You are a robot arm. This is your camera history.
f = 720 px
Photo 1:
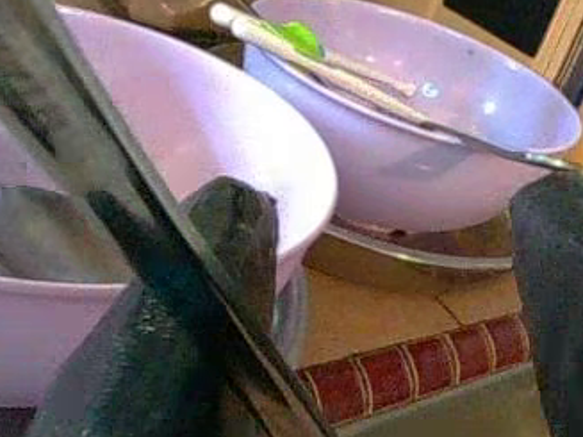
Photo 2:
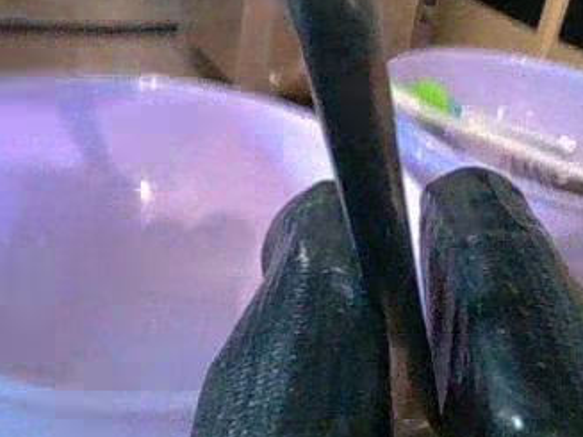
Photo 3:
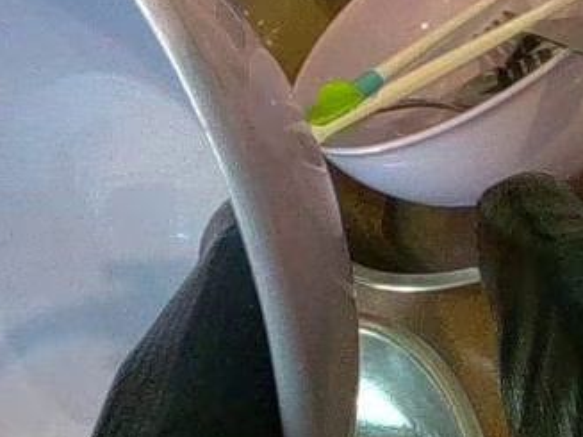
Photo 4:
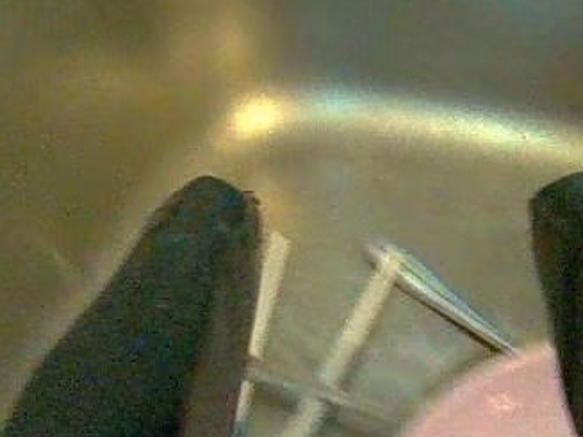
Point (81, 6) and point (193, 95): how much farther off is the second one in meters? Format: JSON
{"answer_m": 0.059}

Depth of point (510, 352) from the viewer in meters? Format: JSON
{"answer_m": 0.274}

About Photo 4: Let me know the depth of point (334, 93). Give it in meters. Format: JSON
{"answer_m": 0.339}

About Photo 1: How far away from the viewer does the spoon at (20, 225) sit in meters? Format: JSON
{"answer_m": 0.185}

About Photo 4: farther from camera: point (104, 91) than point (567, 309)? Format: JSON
{"answer": true}

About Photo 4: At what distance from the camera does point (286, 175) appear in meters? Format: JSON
{"answer_m": 0.336}

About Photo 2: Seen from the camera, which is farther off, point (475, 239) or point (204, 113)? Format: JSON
{"answer": "point (204, 113)"}

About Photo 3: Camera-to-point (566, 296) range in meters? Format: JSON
{"answer_m": 0.068}

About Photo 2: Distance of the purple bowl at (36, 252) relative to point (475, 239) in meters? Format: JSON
{"answer_m": 0.170}

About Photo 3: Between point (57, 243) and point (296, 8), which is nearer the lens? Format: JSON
{"answer": "point (57, 243)"}

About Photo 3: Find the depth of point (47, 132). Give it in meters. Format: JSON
{"answer_m": 0.126}

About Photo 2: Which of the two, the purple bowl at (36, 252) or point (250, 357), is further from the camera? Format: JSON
{"answer": "purple bowl at (36, 252)"}

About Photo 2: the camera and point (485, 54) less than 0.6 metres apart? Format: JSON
{"answer": true}

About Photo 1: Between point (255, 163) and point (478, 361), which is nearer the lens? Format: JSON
{"answer": "point (255, 163)"}

